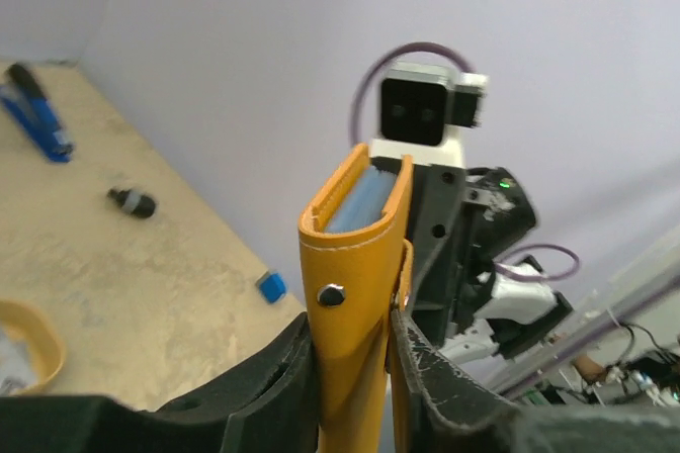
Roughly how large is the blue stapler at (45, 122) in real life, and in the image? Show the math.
Real span ≈ 13.7 cm
Edge pixels: (6, 78), (71, 151)
Span in pixels = √((71 − 6)² + (151 − 78)²) = 98 px
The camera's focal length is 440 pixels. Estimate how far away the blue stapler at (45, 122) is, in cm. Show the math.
Distance = focal length × real span ÷ span in pixels = 440 × 13.7 ÷ 98 = 61.5 cm
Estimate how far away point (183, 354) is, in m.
0.59
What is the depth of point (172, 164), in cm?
85.5
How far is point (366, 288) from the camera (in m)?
0.12
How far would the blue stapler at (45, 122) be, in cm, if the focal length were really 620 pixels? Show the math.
Distance = focal length × real span ÷ span in pixels = 620 × 13.7 ÷ 98 = 86.7 cm
